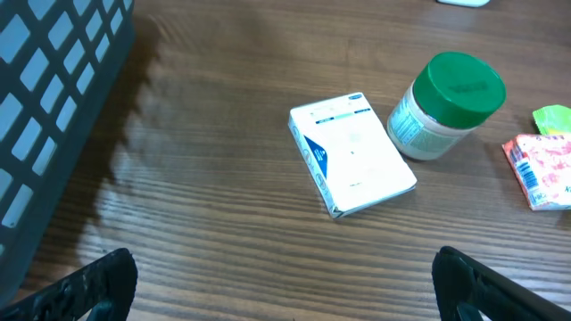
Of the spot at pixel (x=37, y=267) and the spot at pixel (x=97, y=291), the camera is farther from the spot at pixel (x=37, y=267).
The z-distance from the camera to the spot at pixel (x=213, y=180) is 0.261 meters.
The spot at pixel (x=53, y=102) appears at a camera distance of 0.198 meters.
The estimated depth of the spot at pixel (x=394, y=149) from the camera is 0.268 meters.
